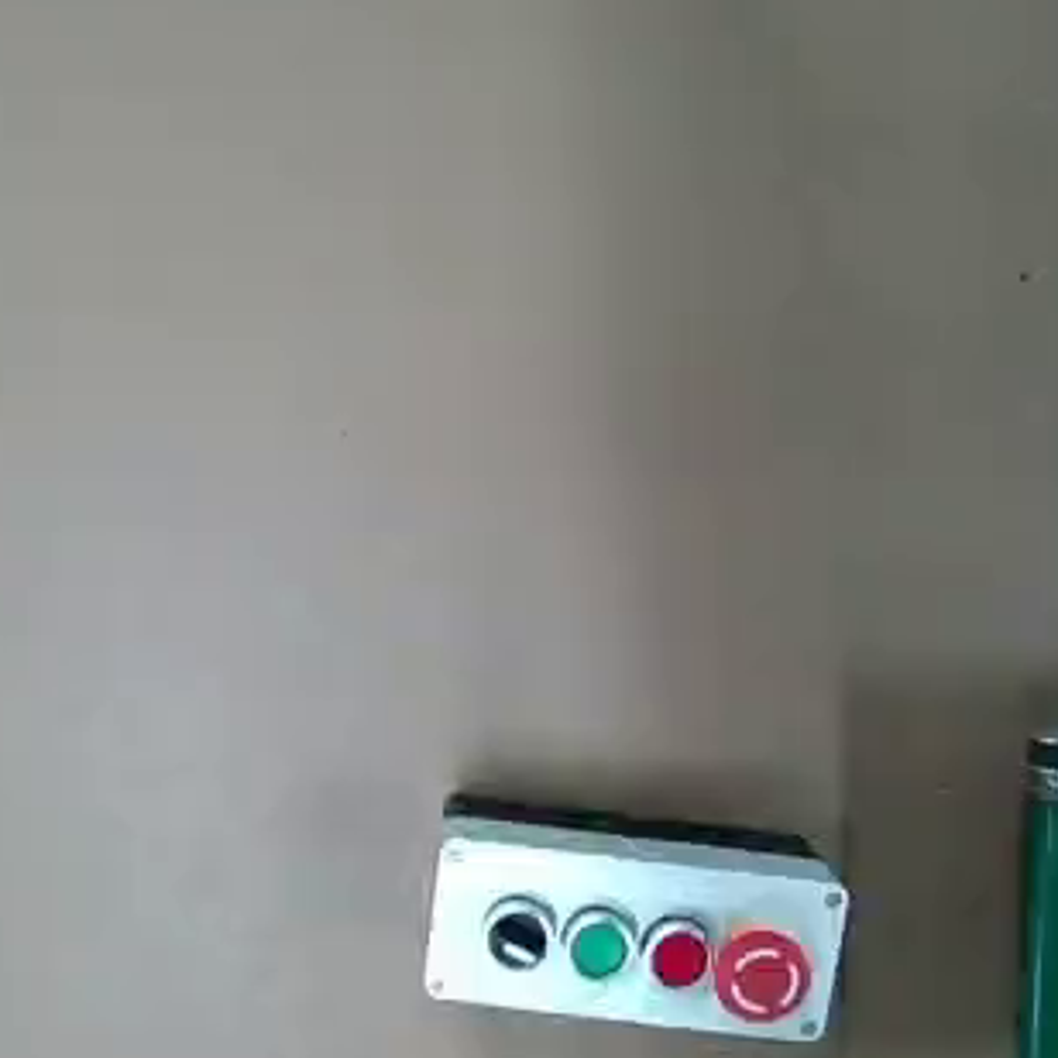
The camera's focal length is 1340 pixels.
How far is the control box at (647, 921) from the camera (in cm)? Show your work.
Physical span ≈ 17.0 cm
Edge pixels: (433, 895), (838, 945)
Span in pixels = √((838 − 433)² + (945 − 895)²) = 408 px
Distance = focal length × physical span ÷ span in pixels = 1340 × 17.0 ÷ 408 = 55.8 cm
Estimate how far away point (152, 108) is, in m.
0.562
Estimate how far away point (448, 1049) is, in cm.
63.7
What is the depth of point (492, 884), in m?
0.554
